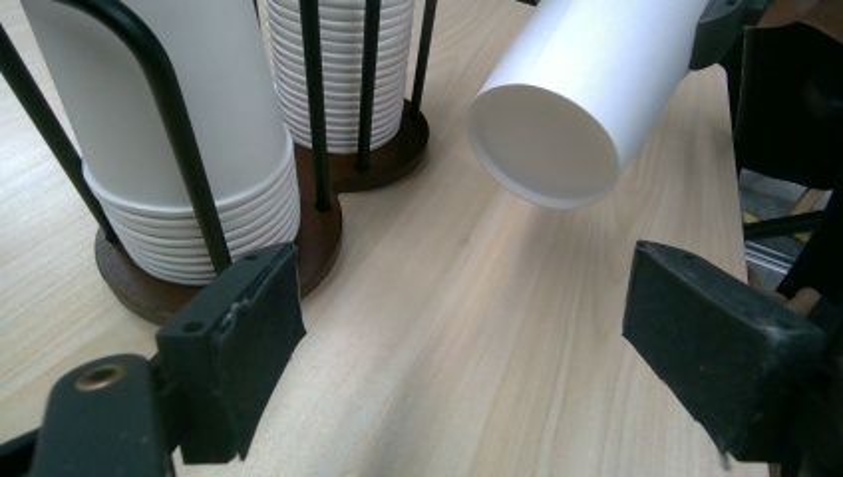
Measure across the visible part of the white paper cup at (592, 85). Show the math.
Physical size ≈ 5.3 cm
Edge pixels: (517, 38), (652, 123)
Size in pixels = √((652 − 517)² + (123 − 38)²) = 160 px
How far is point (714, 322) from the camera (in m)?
0.070
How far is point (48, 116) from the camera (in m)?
0.140
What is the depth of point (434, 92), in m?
0.333
